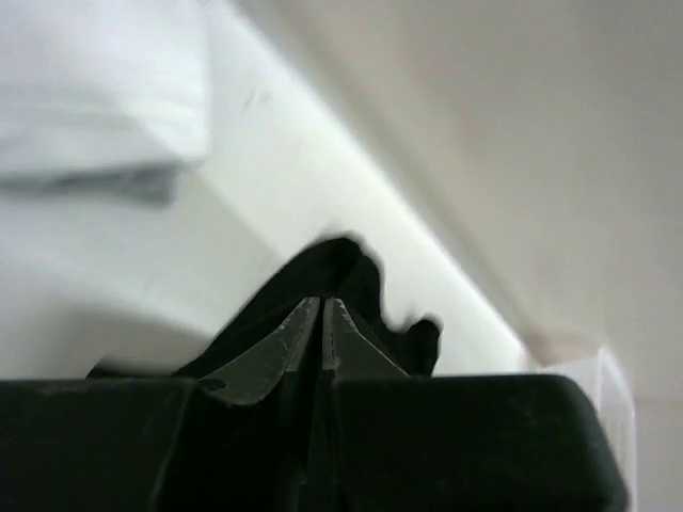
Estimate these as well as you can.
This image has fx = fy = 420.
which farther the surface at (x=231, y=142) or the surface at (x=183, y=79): the surface at (x=231, y=142)
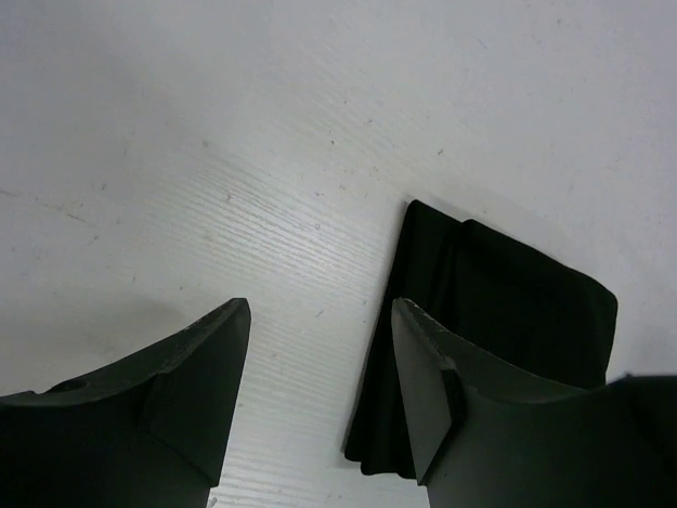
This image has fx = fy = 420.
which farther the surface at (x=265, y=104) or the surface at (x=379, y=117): the surface at (x=379, y=117)
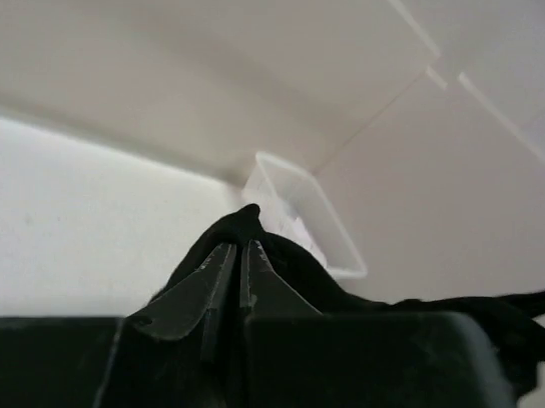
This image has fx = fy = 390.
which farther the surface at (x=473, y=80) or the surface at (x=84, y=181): the surface at (x=473, y=80)
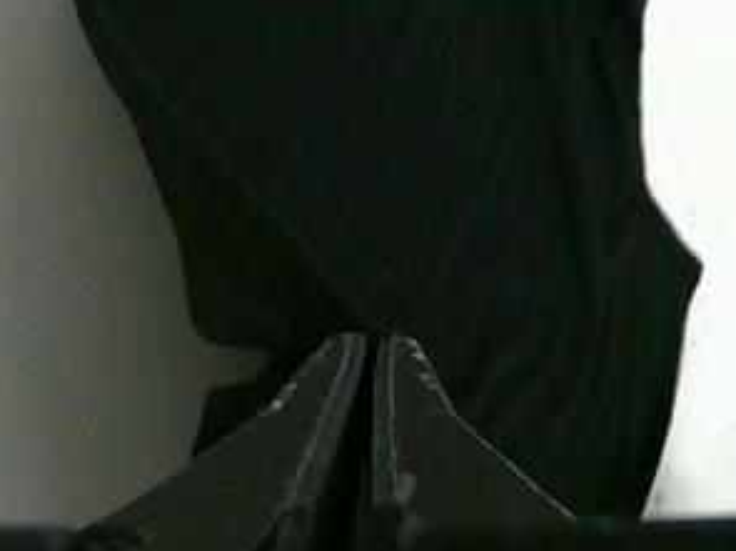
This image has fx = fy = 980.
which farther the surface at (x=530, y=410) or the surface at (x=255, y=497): the surface at (x=530, y=410)
